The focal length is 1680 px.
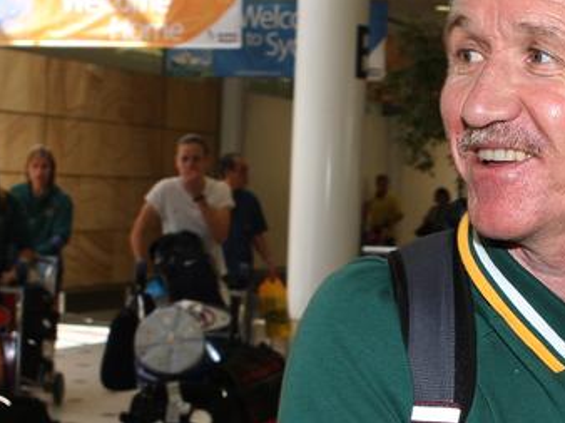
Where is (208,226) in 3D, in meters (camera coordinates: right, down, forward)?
(-0.47, 0.09, 10.56)

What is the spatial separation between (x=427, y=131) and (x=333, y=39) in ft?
18.5

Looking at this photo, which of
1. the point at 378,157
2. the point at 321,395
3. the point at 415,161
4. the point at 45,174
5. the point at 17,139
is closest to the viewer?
the point at 321,395

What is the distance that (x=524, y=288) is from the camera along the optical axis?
1.54 metres

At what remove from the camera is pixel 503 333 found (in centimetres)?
149

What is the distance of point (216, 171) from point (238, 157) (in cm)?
795

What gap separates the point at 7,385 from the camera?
813 centimetres

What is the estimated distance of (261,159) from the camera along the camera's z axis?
25.4 m

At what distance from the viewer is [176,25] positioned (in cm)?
1502

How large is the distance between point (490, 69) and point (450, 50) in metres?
0.06

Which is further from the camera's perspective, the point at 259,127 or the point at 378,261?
the point at 259,127

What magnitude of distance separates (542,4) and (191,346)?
658 cm

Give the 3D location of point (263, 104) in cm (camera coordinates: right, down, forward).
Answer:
(-29, -162, 2543)

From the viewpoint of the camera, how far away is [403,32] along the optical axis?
21.5m

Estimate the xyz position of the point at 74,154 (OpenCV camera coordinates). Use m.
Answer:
(-2.50, -0.68, 20.28)

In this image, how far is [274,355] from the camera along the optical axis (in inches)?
331

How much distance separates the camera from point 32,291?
10.8 metres

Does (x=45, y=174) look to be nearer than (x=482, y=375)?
No

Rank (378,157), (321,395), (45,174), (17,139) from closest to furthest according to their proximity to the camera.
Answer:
1. (321,395)
2. (45,174)
3. (17,139)
4. (378,157)

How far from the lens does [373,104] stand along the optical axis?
3111 cm

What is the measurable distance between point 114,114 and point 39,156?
8.53m

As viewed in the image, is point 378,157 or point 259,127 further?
point 378,157

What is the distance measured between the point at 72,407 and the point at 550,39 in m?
10.2
